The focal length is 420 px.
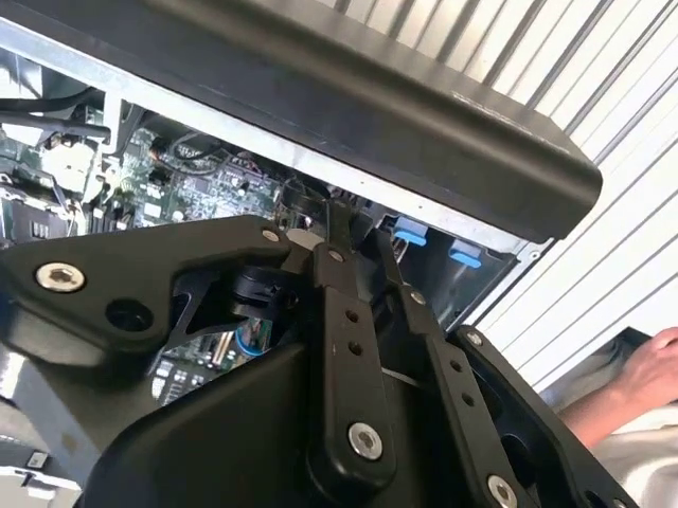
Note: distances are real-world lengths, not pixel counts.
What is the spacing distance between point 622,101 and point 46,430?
379mm

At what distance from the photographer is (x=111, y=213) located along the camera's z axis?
0.361 metres

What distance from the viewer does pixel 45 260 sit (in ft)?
0.227

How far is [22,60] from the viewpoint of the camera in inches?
8.73

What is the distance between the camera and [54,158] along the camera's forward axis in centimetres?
34.7

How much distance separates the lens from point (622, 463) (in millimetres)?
743

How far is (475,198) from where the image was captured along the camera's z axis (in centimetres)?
17.9

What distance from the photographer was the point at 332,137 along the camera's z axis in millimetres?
165

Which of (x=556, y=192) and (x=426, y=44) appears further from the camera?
(x=426, y=44)

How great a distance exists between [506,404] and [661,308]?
24.67 inches

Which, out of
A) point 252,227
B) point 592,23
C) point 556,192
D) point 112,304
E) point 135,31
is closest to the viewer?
point 112,304

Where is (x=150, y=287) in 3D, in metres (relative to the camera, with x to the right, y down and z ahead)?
(-0.034, 0.006, 0.076)

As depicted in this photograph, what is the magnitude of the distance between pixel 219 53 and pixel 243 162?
0.189 m

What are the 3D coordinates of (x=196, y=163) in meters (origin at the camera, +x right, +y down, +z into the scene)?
(-0.116, -0.073, 0.343)

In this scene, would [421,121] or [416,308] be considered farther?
[421,121]

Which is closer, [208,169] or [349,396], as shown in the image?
[349,396]

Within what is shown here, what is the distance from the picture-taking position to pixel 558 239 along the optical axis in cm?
18.8

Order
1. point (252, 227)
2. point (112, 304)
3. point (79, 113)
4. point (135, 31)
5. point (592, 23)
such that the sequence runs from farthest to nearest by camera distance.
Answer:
point (79, 113)
point (592, 23)
point (135, 31)
point (252, 227)
point (112, 304)

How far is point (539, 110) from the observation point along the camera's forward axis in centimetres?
31.4

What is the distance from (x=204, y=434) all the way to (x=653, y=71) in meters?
0.367

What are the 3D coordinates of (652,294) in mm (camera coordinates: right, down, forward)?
(325, 44, 429)

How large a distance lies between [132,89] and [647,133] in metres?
0.358

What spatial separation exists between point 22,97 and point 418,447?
10.59 inches
